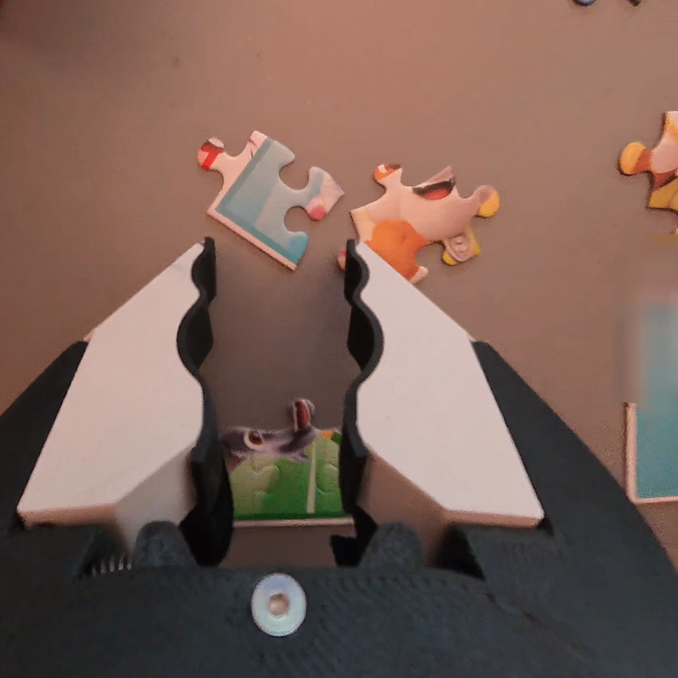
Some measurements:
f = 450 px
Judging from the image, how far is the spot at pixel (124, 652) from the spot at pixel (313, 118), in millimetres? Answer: About 150 millimetres.
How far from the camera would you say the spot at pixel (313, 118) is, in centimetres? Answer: 14.9 centimetres.
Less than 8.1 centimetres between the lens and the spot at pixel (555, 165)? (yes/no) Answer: No
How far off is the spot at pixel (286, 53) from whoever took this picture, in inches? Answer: 5.6 inches, roughly.
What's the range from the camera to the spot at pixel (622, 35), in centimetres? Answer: Depth: 15.5 centimetres.
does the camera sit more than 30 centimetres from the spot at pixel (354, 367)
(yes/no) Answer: No
